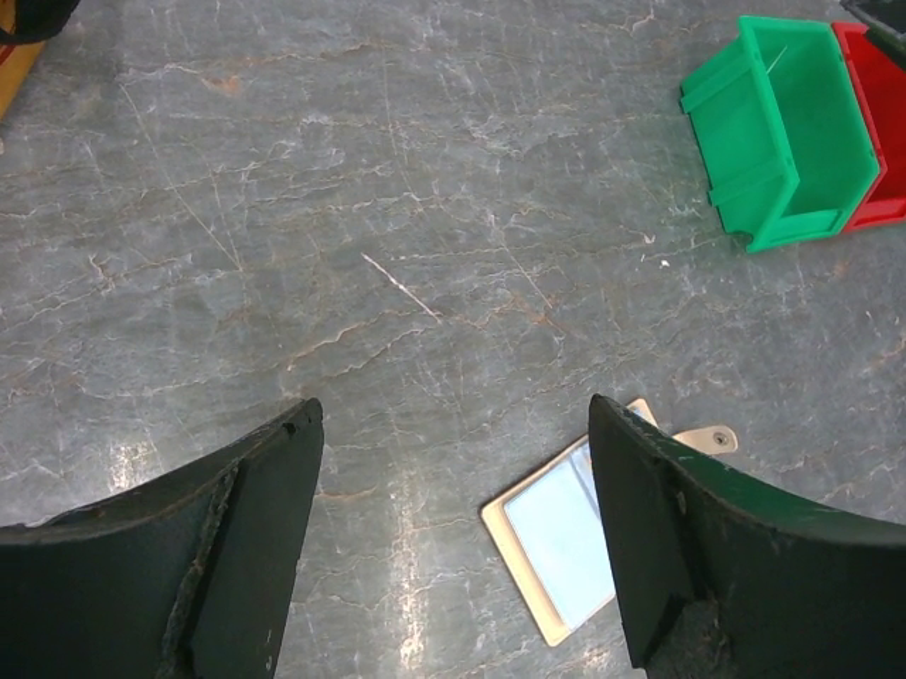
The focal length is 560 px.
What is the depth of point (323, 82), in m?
0.371
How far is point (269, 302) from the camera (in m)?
0.333
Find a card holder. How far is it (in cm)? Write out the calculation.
Position in the image: (552, 545)
Endpoints: (532, 474), (601, 607)
Apparent size = sqrt((601 - 532)^2 + (607 - 474)^2) = 150 px
True size ≈ 10.4 cm
Depth = focal length * true size / apparent size = 560 * 10.4 / 150 = 38.8 cm
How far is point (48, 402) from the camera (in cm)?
28.2
